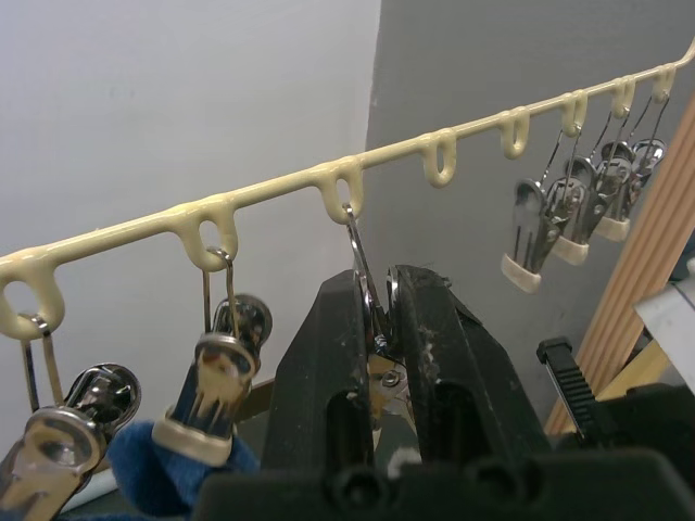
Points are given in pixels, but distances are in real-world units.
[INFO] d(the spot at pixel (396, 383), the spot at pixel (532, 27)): 0.693 m
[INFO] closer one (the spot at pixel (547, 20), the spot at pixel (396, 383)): the spot at pixel (396, 383)
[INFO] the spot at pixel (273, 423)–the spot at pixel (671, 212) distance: 0.457 m
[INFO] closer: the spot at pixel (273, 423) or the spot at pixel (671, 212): the spot at pixel (273, 423)
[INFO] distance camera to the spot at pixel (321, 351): 0.073 m
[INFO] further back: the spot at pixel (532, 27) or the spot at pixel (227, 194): the spot at pixel (532, 27)
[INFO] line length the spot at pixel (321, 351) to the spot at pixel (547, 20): 0.707 m
